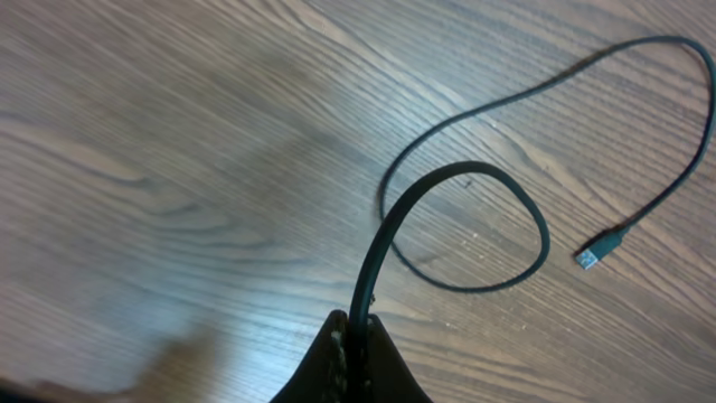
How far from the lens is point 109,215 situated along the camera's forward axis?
10.45 inches

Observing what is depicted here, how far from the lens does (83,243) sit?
26.8 centimetres

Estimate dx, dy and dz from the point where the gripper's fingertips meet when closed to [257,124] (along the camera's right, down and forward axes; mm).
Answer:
(-72, -90, 167)

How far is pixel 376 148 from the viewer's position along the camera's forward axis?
0.274 metres

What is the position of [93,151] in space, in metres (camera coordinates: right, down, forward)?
(-0.189, -0.036, 0.256)

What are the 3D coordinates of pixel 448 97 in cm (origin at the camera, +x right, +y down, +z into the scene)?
(6.7, -7.8, 27.1)

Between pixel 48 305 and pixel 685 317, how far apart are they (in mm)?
540

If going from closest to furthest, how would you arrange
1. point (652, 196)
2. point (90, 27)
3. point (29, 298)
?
point (90, 27), point (29, 298), point (652, 196)

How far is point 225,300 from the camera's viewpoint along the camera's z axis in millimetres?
286

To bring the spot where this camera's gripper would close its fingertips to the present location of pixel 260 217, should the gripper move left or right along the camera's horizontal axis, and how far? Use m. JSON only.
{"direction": "left", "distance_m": 0.074}

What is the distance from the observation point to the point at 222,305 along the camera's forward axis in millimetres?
287

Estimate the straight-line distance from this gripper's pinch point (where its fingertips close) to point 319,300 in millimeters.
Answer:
206

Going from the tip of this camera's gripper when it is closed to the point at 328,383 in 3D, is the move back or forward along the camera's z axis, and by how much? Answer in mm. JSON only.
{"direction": "back", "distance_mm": 36}

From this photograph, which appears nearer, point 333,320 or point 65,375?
point 333,320

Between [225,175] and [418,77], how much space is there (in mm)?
159

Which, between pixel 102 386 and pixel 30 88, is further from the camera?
pixel 102 386

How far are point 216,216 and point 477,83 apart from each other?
21.9cm

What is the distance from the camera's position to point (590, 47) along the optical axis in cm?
27.4

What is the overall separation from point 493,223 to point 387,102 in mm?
129

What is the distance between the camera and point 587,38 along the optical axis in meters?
0.273

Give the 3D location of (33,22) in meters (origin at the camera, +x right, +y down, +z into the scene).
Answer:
(-0.214, -0.118, 0.237)

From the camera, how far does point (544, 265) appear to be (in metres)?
0.307

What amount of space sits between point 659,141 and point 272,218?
1.045 ft

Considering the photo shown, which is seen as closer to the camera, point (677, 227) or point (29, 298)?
point (29, 298)

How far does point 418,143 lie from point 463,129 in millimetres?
36

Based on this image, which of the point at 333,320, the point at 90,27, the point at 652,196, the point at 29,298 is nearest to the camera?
the point at 333,320

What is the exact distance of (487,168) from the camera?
0.283 meters
